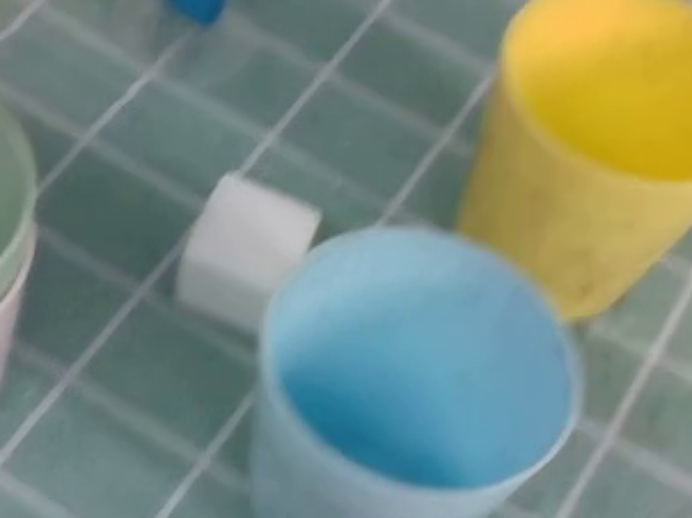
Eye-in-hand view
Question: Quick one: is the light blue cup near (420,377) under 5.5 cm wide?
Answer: nope

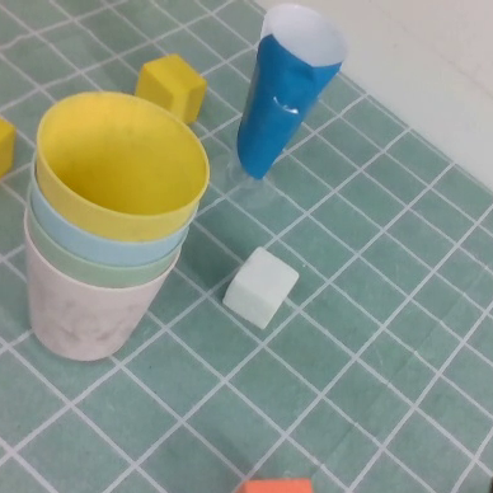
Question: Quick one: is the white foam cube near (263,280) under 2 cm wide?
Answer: nope

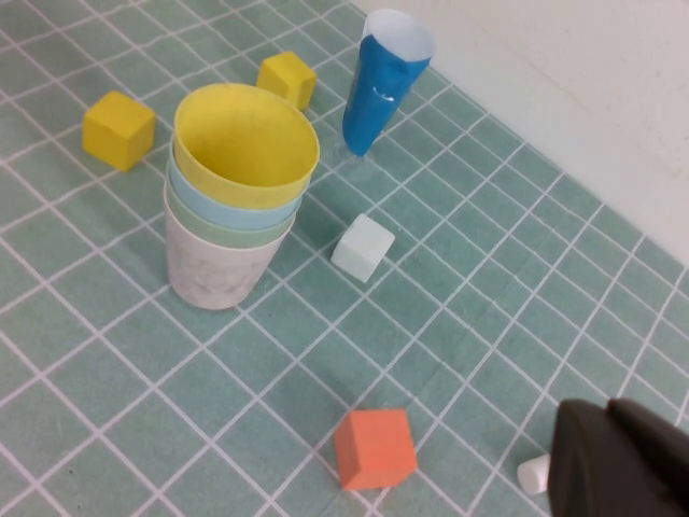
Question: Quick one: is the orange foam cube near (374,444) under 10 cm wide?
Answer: yep

